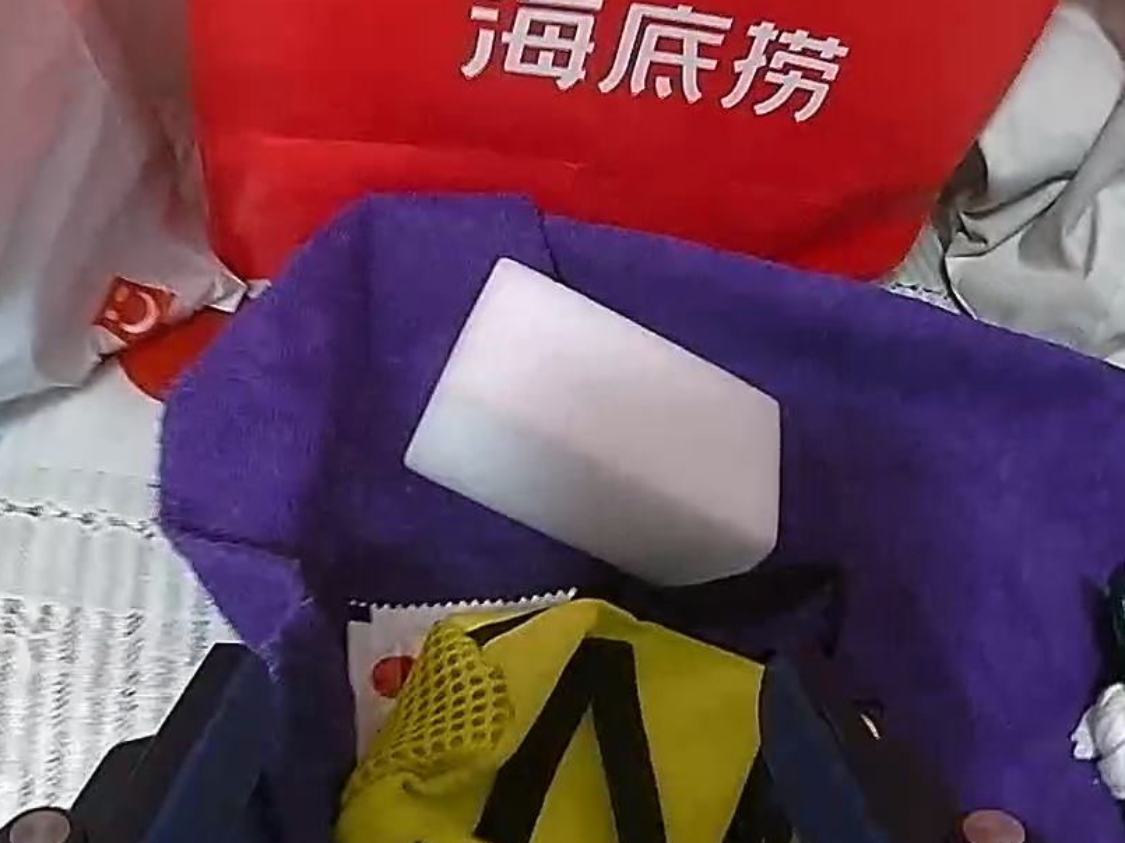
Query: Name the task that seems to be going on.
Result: Picking up or placing soft items
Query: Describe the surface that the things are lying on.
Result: Purple cloth over a white textured fabric
Query: If I drew a straight line from the white foam block located at x=601, y=418 to the small yellow fabric pouch located at x=612, y=808, how long would it be?
Result: about 8.2 centimetres
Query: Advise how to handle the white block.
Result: Grip gently by its opposite sides
Query: Please work out how wide the white foam block located at x=601, y=418 is.
Result: about 5.4 centimetres
Query: checking depth order, the white foam block located at x=601, y=418 or the small yellow fabric pouch located at x=612, y=808 nearer the camera?
Result: the small yellow fabric pouch
